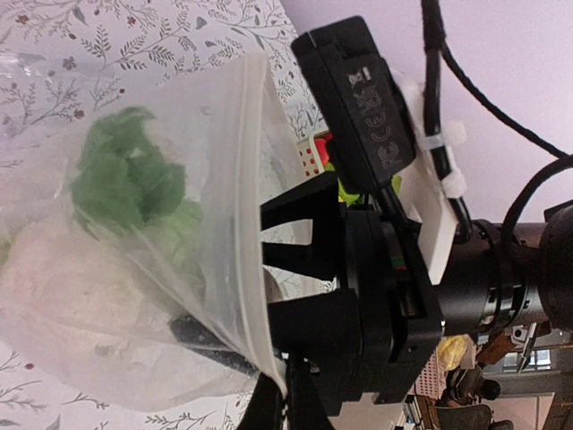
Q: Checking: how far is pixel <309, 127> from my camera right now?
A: 21.7 inches
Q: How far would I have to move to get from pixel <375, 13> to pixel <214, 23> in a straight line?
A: 13.8 inches
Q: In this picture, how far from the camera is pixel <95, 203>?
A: 9.5 inches
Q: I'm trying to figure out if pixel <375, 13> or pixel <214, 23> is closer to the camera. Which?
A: Pixel <214, 23>
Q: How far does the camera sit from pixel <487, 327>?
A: 4.6 inches
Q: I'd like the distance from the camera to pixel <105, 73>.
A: 10.6 inches
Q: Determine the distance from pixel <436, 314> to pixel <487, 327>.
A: 2.3 inches
